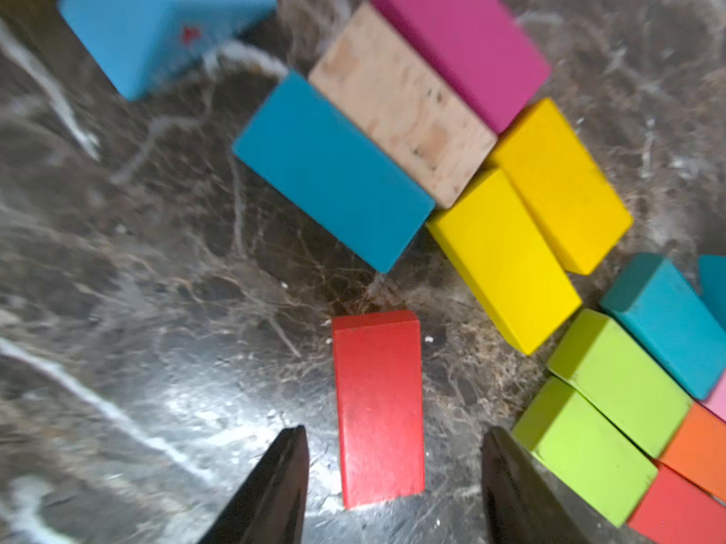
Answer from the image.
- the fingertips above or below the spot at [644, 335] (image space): below
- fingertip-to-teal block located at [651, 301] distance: 0.120 m
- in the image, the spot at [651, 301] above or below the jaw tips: above
